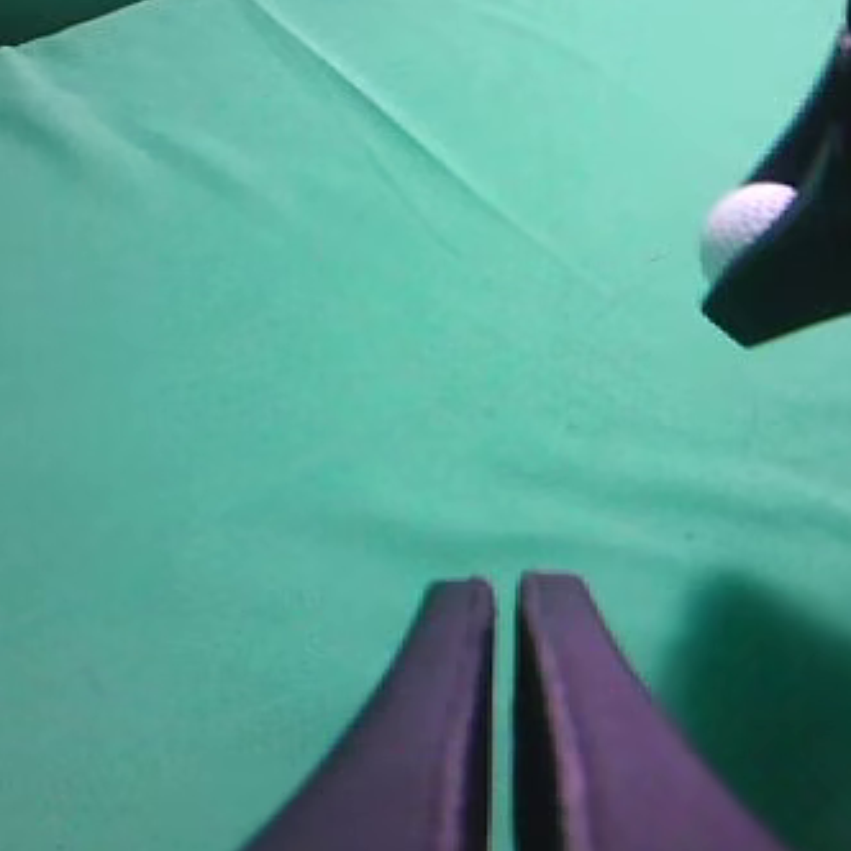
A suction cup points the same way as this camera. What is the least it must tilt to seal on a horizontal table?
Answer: approximately 43 deg
